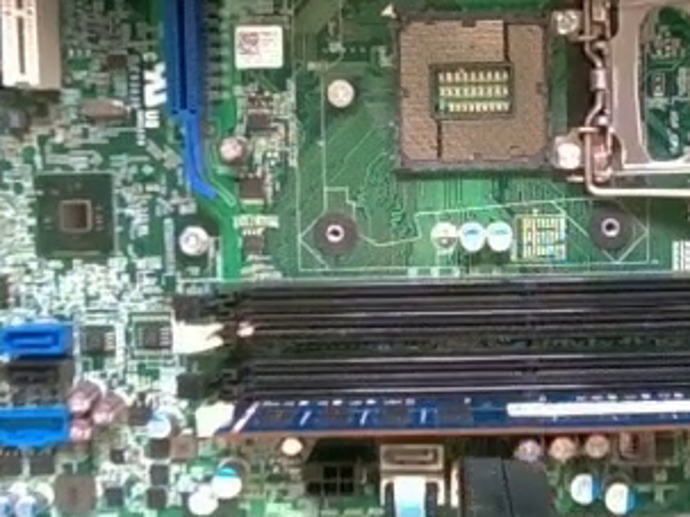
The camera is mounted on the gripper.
which direction does the CPU socket have to move sideways to be centered in the pic?
1) right 2) left
2) left
In the photo, compared with the ram, is the CPU socket down or up?
1) down 2) up
2) up
Does the ram have to move left or right to be centred horizontally in the picture?
1) left 2) right
1) left
Hey, can you tell me if the CPU socket is narrower than 1.7 centimeters?
1) No 2) Yes
1) No
